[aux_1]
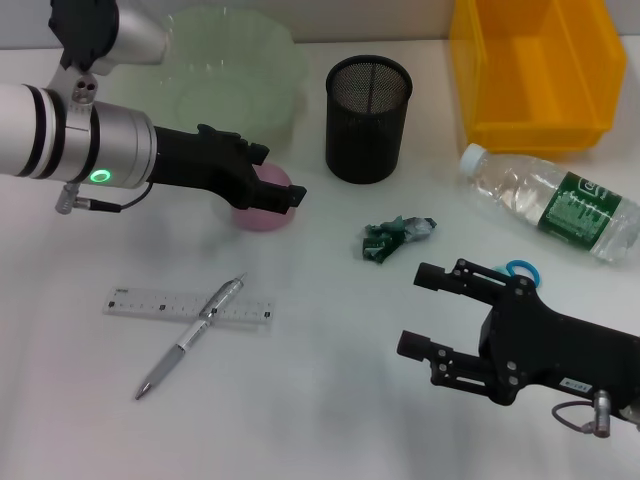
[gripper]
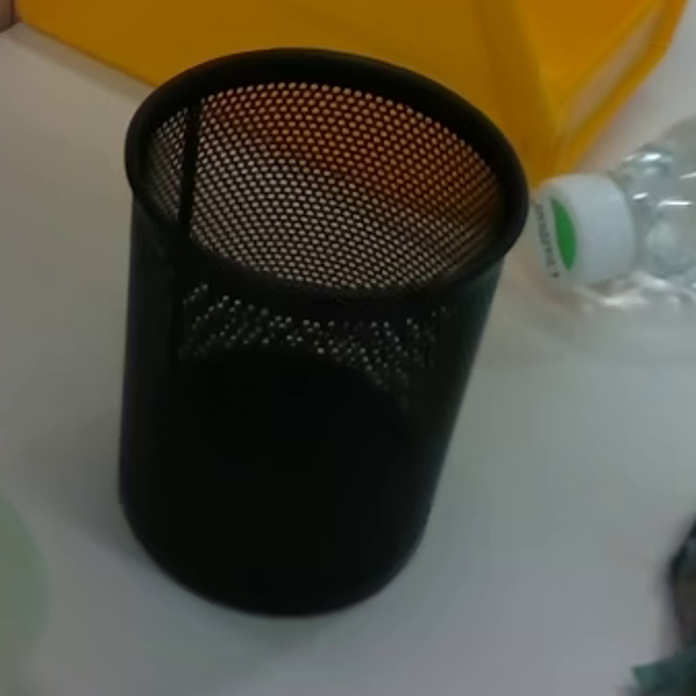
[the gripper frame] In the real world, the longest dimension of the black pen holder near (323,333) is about 0.130m.
